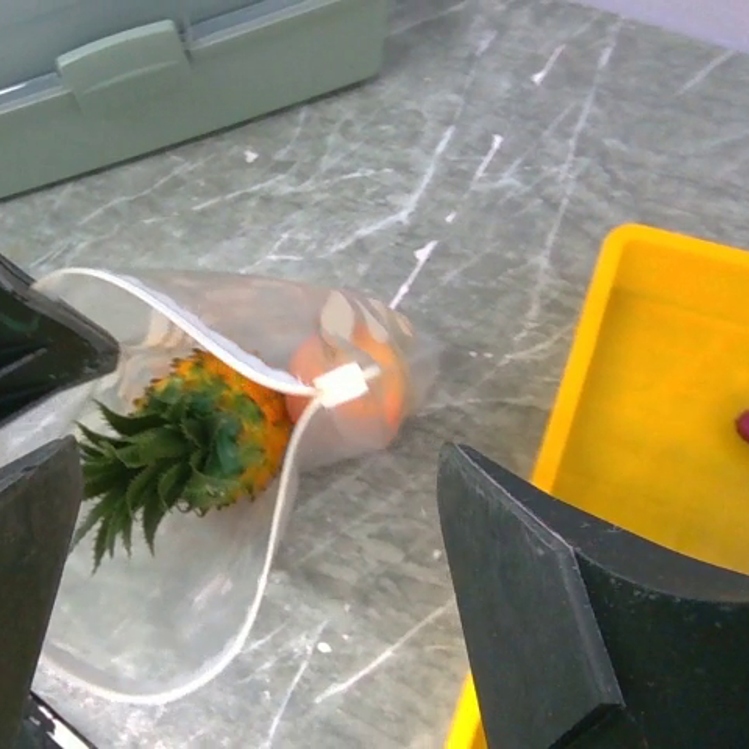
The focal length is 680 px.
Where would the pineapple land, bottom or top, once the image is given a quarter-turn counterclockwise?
bottom
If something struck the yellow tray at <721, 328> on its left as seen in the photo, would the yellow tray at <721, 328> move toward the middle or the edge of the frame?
the edge
